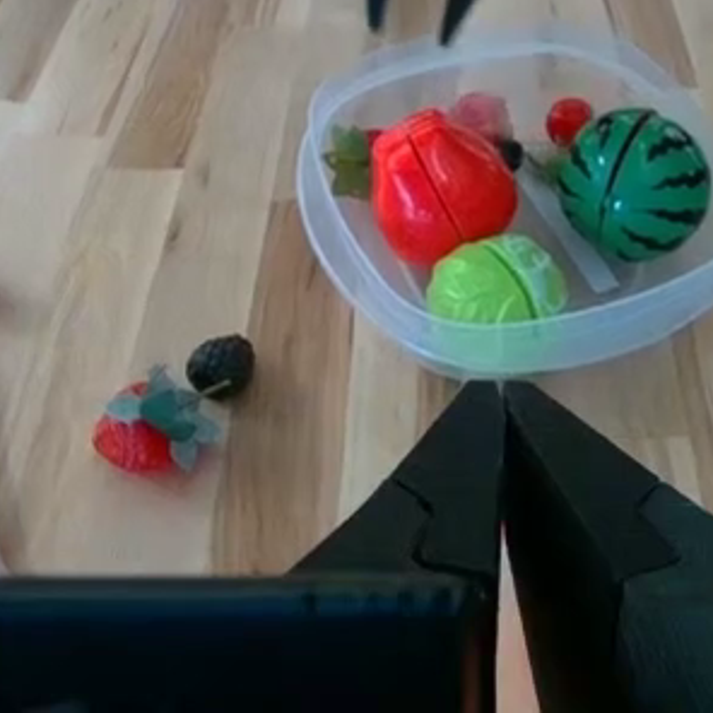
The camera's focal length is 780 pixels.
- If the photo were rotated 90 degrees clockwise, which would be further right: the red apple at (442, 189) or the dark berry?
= the red apple
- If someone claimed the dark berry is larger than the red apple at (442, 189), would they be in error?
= yes
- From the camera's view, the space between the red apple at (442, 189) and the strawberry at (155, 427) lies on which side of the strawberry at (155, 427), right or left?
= right
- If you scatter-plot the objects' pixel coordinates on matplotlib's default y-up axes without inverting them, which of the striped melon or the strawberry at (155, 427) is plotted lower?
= the striped melon
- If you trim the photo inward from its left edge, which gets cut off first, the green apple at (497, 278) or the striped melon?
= the green apple
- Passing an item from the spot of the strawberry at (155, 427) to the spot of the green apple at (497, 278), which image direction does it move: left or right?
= right
